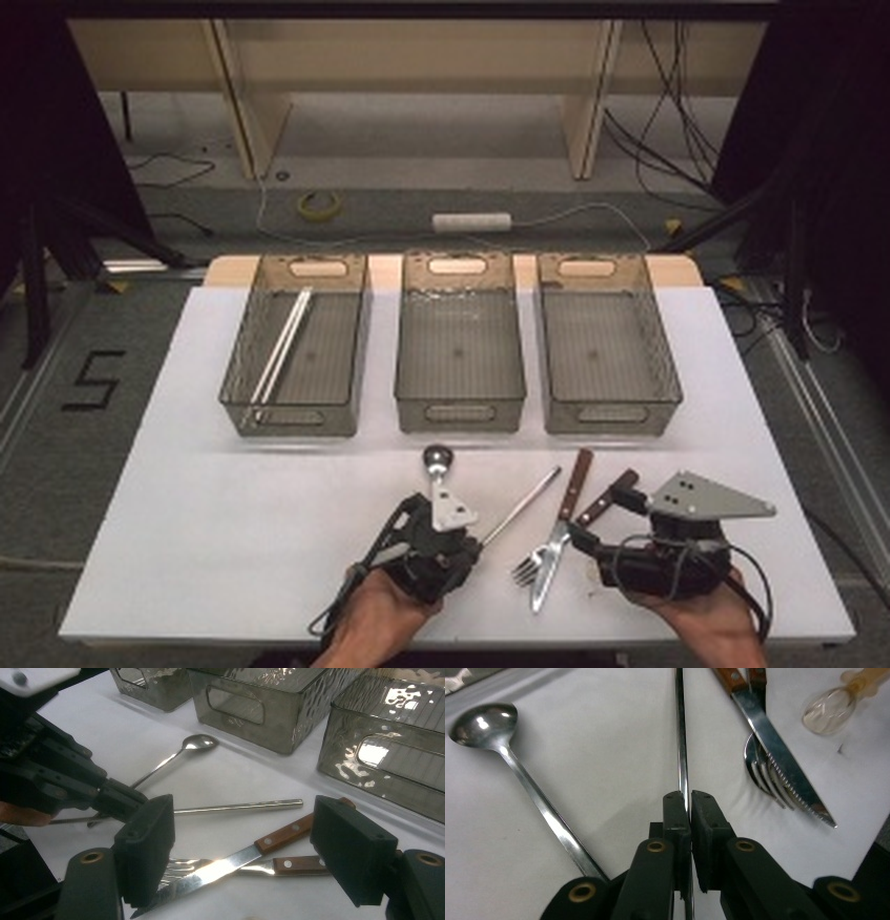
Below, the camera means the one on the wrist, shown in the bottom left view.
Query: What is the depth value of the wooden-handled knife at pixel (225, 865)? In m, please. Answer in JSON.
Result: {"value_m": 0.182}
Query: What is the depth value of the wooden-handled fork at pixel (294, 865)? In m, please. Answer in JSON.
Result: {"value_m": 0.174}
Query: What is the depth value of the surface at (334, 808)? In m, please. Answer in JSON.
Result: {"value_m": 0.087}
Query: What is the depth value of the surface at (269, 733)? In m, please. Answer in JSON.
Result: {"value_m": 0.257}
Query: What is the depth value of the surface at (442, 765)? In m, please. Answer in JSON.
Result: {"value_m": 0.233}
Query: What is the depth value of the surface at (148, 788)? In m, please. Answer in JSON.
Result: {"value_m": 0.258}
